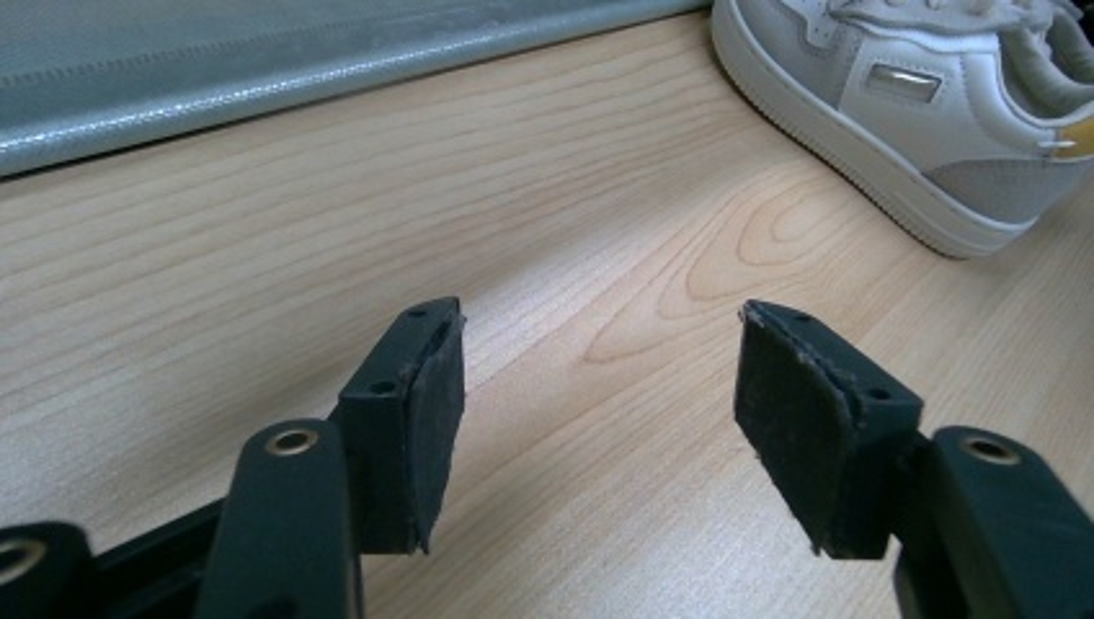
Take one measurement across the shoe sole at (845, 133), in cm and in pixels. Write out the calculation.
Real size ~ 14.7 cm
Edges: (713, 37), (998, 246)
Size in the image = sqrt((998 - 713)**2 + (246 - 37)**2) = 353 px
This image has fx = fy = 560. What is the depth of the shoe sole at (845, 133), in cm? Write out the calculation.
Depth = focal length * real size / size in the image = 560 * 14.7 / 353 = 23.3 cm
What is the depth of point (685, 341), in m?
0.17
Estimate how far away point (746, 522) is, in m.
0.15
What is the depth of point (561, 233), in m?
0.18
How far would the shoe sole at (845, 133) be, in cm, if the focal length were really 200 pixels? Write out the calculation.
Depth = focal length * real size / size in the image = 200 * 14.7 / 353 = 8.3 cm
